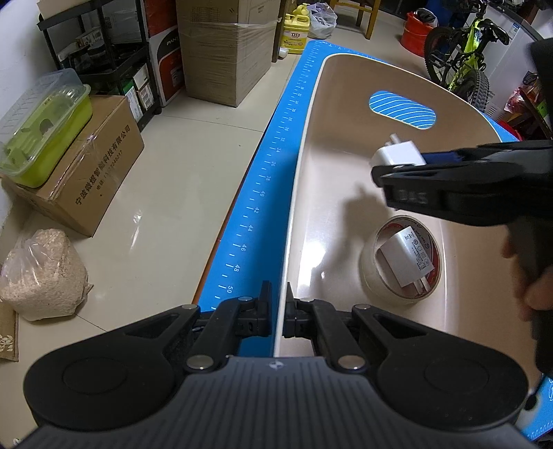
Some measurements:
What is the depth value of the white charger @ (406, 256)? (Use "NOT_FOUND" if it's out of view.) Approximately 20.0 cm
Find the depth of the beige plastic bin @ (346, 114). (Use "NOT_FOUND" if it's out of view.) Approximately 24.6 cm
Find the black shelf. Give the pixel, then the depth in cm. (Use "NOT_FOUND" if it's out of view.) (104, 62), 55.2 cm
Give a pixel on the blue mat, and its distance along the optical axis in cm. (Use "NOT_FOUND" if it's out of view.) (256, 207), 25.0 cm
